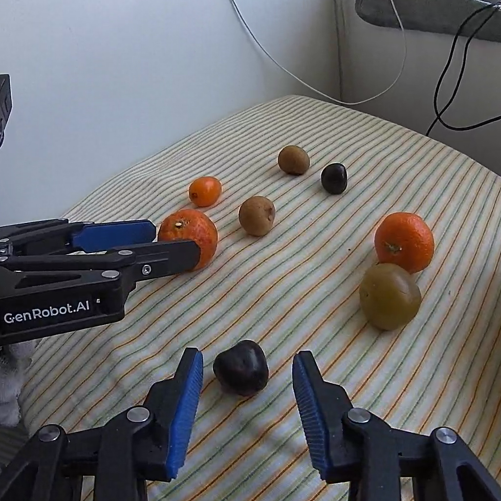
Can you estimate how wide the dark plum actually is (inches)? Tell me briefly. -> Somewhere near 0.9 in.
